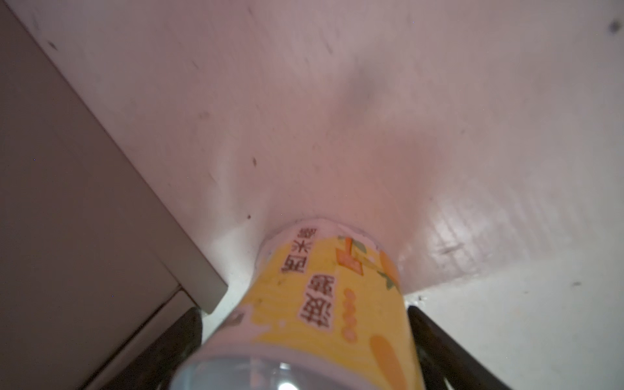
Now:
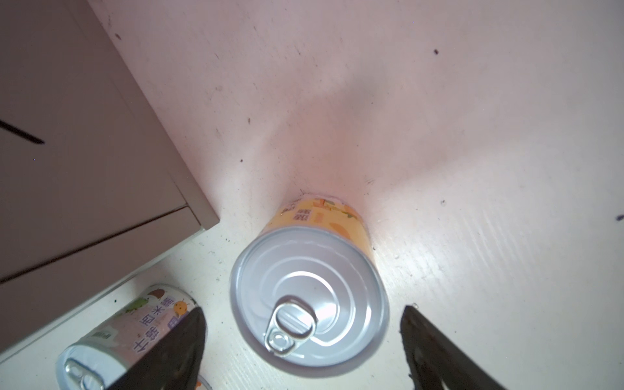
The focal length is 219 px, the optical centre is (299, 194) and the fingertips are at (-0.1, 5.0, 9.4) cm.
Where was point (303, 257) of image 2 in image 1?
out of view
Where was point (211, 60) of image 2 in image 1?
[188, 73]
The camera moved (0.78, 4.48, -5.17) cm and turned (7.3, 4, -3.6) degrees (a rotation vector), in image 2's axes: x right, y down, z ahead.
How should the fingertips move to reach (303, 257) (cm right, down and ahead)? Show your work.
Match in image 1: out of view, so can't triangulate
Depth by eye ≈ 9.7 cm
Right of the camera ≈ 0.2 cm
Down from the camera ≈ 2.6 cm
From the fingertips = (right, down, depth) − fingertips = (0.2, 2.6, 9.7) − (-0.1, 5.0, 9.4) = (0.3, -2.4, 0.3) cm
Is that point where the fingertips would close? no
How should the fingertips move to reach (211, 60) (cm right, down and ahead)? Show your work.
Match in image 1: (188, 73)
Lens distortion: small, but non-square pixels can throw off triangulation
Depth by eye ≈ 14.7 cm
Right of the camera ≈ -5.9 cm
Down from the camera ≈ -8.5 cm
From the fingertips = (right, down, depth) − fingertips = (-5.9, -8.5, 14.7) − (-0.1, 5.0, 9.4) = (-5.8, -13.5, 5.3) cm
Is that point where the fingertips would close? no
